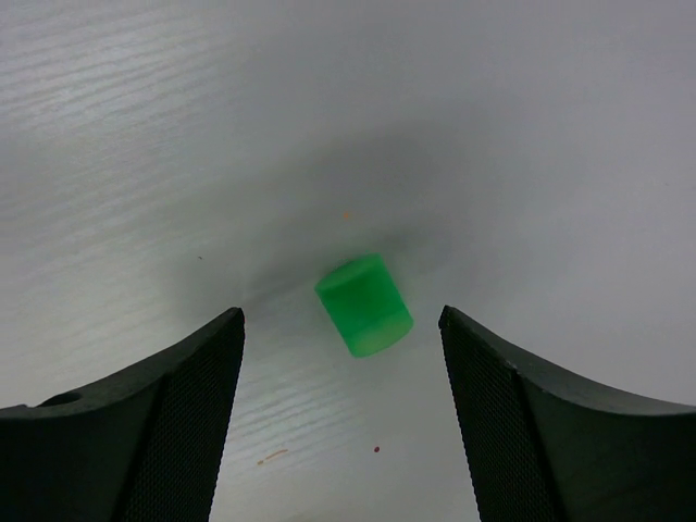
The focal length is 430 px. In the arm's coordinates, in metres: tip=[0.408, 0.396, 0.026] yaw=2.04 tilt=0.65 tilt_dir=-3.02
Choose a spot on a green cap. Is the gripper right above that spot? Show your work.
Green cap: at (359, 294)
Where the gripper would land: (338, 318)
Offset right in the picture ≈ 0.007 m
Offset up in the picture ≈ 0.010 m
Picture right, in the arm's axes = (cos(yaw), sin(yaw)) = (cos(2.04), sin(2.04)) = (-0.452, 0.892)
Picture up, in the arm's axes = (-sin(yaw), cos(yaw)) = (-0.892, -0.452)
Move = offset right × picture right + offset up × picture up = 0.007 × (-0.452, 0.892) + 0.010 × (-0.892, -0.452) = (-0.012, 0.002) m
New position = tip + move = (0.408, 0.396) + (-0.012, 0.002) = (0.396, 0.398) m
Distance to move = √((-0.012)² + 0.002²) = 0.012 m
Lined up (within 0.02 m)? 0.012 < 0.02, so yes
